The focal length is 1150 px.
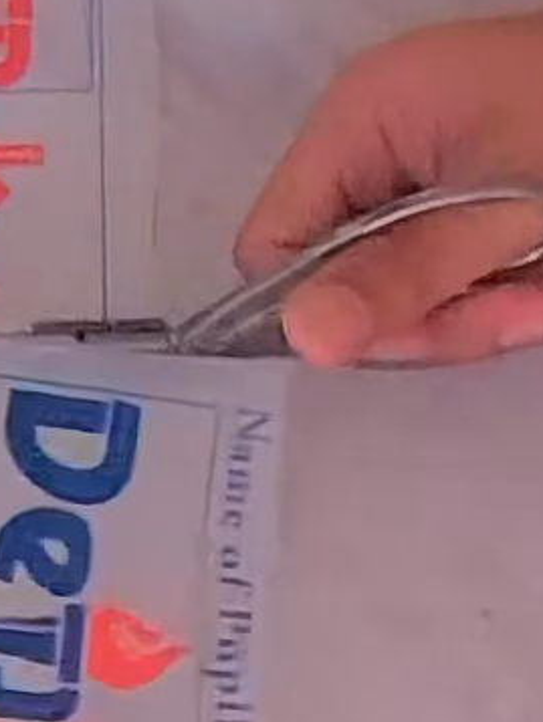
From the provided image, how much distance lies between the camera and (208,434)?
0.285m

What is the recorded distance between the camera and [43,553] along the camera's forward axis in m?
0.267

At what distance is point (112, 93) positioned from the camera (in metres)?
0.350

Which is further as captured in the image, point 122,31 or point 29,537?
point 122,31

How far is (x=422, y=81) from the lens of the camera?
27.3 centimetres

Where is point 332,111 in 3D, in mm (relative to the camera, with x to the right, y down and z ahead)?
(14, -59, 273)

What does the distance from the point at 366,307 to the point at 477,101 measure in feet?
0.201

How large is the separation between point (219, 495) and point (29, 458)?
4.7 cm

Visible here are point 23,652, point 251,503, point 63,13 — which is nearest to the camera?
point 23,652

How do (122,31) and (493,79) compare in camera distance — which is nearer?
(493,79)

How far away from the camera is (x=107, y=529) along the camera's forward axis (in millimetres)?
275

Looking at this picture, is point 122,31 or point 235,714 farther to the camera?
point 122,31

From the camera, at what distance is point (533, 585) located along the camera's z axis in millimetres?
302

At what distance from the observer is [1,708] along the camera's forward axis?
9.90 inches

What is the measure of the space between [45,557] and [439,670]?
0.325ft

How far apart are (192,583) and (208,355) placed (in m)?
0.055

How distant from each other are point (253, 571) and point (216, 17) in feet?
0.609

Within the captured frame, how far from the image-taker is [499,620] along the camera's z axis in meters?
0.298

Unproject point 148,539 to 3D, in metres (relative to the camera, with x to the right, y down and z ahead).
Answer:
(-0.030, 0.043, 0.278)

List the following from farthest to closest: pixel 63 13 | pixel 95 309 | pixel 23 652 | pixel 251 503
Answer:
1. pixel 63 13
2. pixel 95 309
3. pixel 251 503
4. pixel 23 652

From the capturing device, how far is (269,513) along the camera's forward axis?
0.287 metres

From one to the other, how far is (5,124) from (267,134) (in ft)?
0.266

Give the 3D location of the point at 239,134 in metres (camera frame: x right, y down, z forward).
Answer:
(-0.010, -0.070, 0.354)
